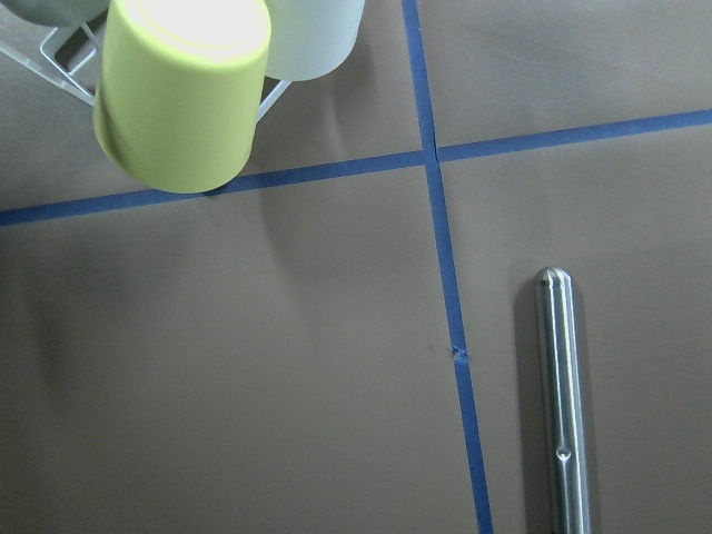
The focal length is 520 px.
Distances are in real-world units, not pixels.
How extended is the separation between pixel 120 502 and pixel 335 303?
0.636ft

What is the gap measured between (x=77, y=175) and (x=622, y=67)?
1.204ft

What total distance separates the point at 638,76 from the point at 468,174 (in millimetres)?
132

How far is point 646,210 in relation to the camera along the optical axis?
34.7 cm

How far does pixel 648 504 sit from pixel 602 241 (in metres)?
0.182

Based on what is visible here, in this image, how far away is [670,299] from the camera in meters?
0.349

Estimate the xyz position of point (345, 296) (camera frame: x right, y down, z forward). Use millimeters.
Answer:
(-7, 18, 343)

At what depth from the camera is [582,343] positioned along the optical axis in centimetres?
34.8

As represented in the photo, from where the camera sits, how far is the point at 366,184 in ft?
1.120

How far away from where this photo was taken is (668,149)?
34.6 cm

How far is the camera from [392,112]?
0.341 m

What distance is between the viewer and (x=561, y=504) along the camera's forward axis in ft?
1.105

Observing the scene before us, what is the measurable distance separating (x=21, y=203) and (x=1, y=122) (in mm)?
53

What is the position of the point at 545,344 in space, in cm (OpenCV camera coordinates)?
(12.2, 4.8, 33.4)

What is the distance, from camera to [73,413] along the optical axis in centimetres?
33.9

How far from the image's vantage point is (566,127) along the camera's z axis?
1.129ft

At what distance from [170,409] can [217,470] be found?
0.050 m

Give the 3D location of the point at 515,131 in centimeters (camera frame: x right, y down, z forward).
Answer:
(10.5, -9.2, 34.3)
